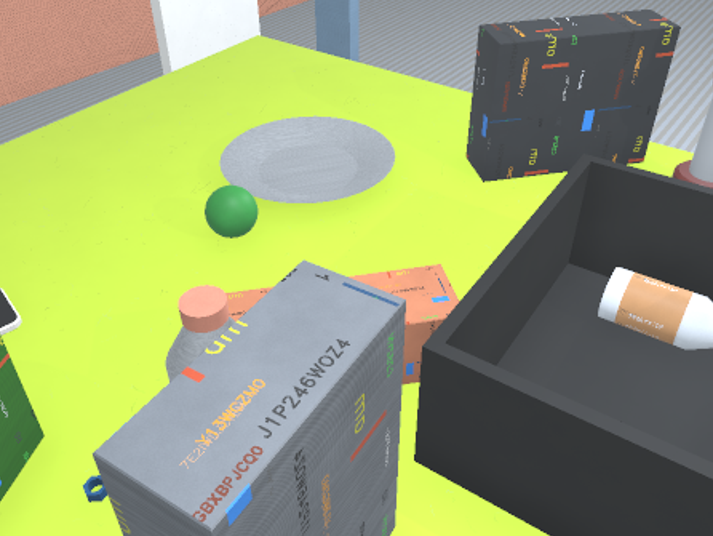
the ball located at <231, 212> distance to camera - 705mm.
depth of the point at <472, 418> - 455mm.
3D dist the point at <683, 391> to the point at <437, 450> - 222mm.
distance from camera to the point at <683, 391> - 570mm.
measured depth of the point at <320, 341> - 325mm.
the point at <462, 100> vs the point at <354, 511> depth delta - 622mm.
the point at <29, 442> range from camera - 518mm.
